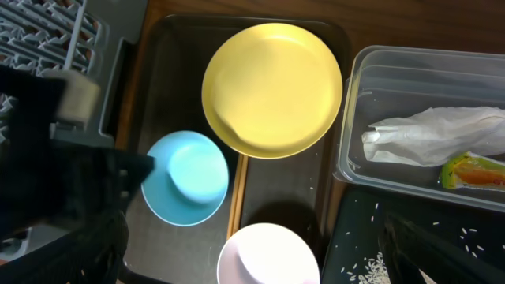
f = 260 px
Looking at the gripper, is the yellow plate at (272, 87) off to its left or its right? right
How far into the scene is the yellow plate at (272, 87), counting from the camera? about 0.358 m
Say the depth of the light blue bowl at (185, 185). about 0.369 m
How far from the tips of my gripper is the white napkin at (418, 140)? about 0.287 m
left or right of the jaws: the light blue bowl at (185, 185) left
